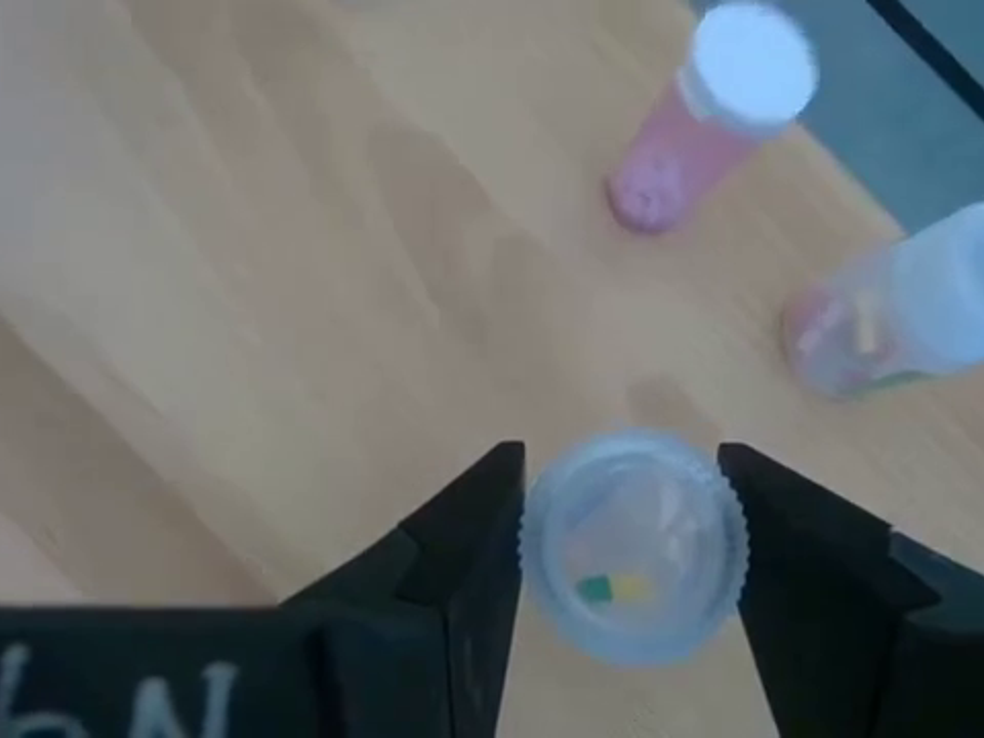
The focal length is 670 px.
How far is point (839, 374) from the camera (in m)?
0.184
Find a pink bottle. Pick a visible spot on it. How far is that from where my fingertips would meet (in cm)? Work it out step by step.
Where the fingertips would meet: pixel (622, 478), depth: about 10.9 cm
Pink bottle: pixel (743, 89), depth: about 13.7 cm
Forward = object depth - fingertip depth = 13.7 - 10.9 = 2.8 cm
Right of the fingertips: about 2.8 cm
Down from the fingertips: about -7.6 cm
Straight-line distance = sqrt(forward^2 + right^2 + down^2) = sqrt(2.8^2 + 2.8^2 + (-7.6)^2) = 8.6 cm
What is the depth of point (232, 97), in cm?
17.2
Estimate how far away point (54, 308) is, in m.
0.151
